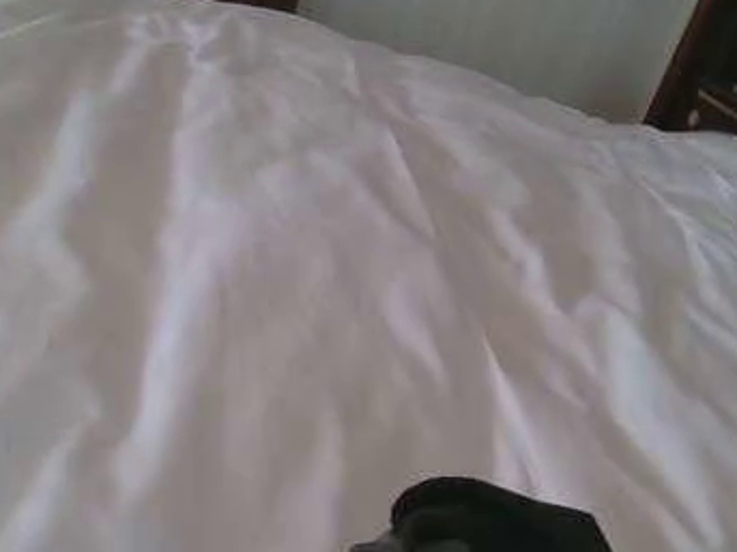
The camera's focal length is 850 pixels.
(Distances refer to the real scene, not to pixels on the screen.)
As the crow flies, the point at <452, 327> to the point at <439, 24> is 285.0 cm.
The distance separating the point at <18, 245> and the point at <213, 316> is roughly 12.2 cm.
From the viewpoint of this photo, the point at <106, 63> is 85.7 cm away.
